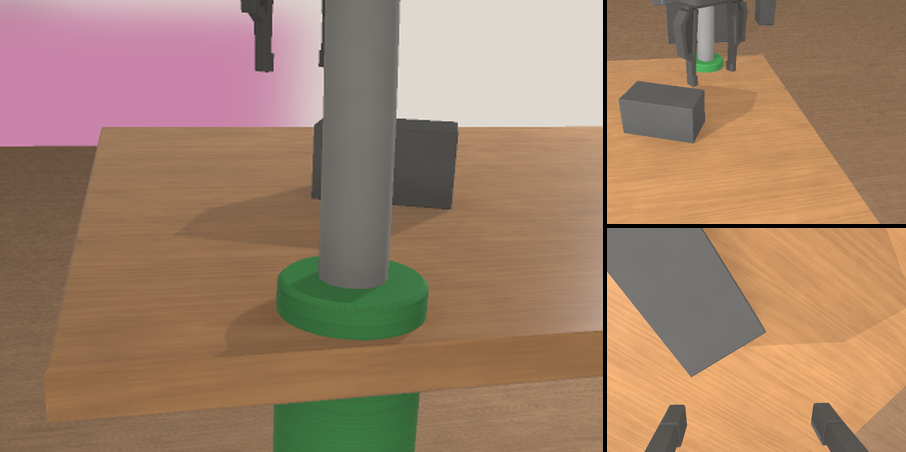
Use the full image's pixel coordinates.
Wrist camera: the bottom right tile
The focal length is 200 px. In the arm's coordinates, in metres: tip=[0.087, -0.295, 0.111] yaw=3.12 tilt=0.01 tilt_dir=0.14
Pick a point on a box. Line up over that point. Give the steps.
Box: pixel (678, 290)
Going straight down, the gripper lands at: (741, 348)
Gap right in the image ≈ -0.049 m
Gap up in the image ≈ 0.071 m
Image right, in the arm's axes = (cos(yaw), sin(yaw)) = (cos(3.12), sin(3.12)) = (-1.000, 0.022)
Image up, in the arm's axes = (-sin(yaw), cos(yaw)) = (-0.022, -1.000)
Move = gap right × image right + gap up × image up = -0.049 × (-1.000, 0.022) + 0.071 × (-0.022, -1.000) = (0.047, -0.072) m
Target = tip + move = (0.087, -0.295) + (0.047, -0.072) = (0.134, -0.367) m
Length of the move = √(0.047² + (-0.072)²) = 0.086 m
Lined up before the move (within 0.02 m)? 0.086 ≥ 0.02, so no
